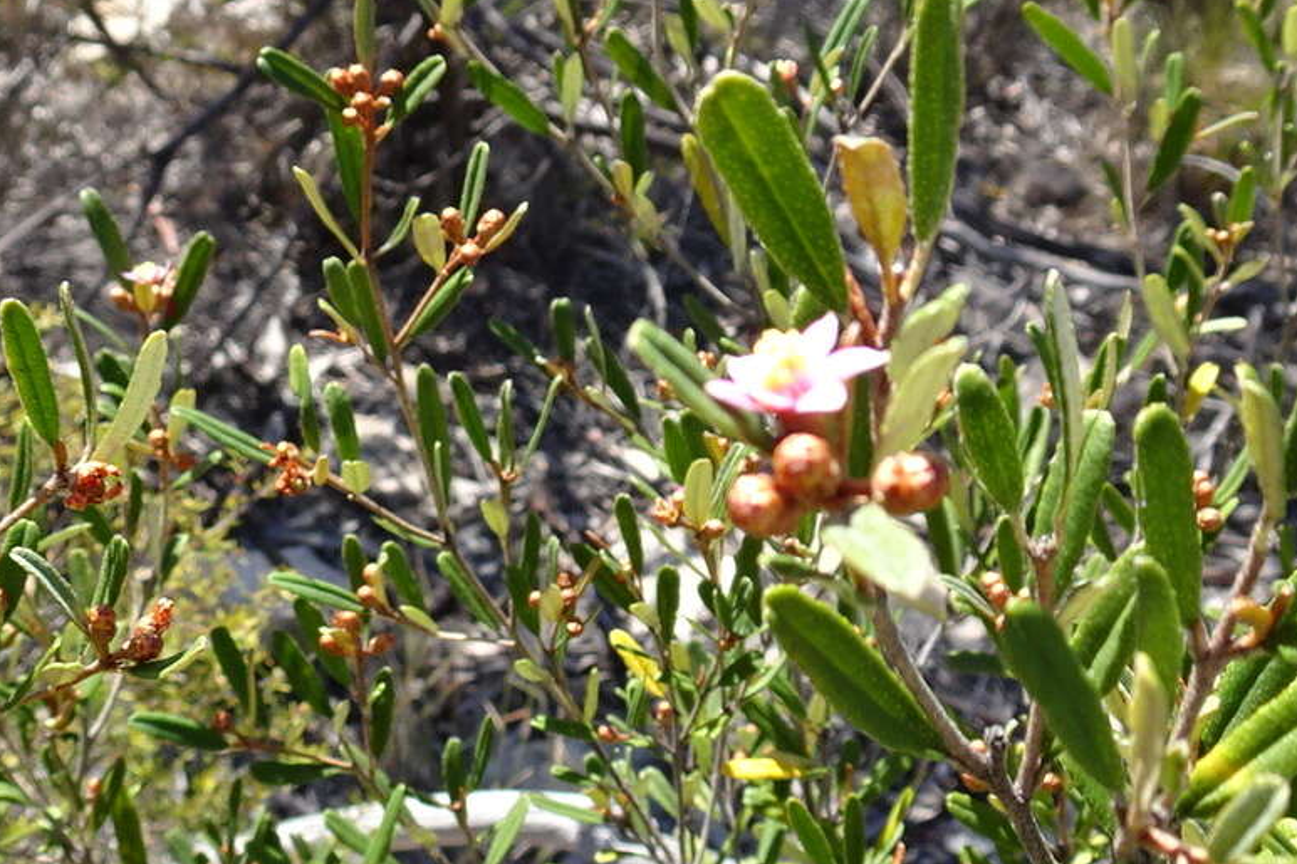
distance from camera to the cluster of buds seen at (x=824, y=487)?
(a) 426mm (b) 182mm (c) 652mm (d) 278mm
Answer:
d
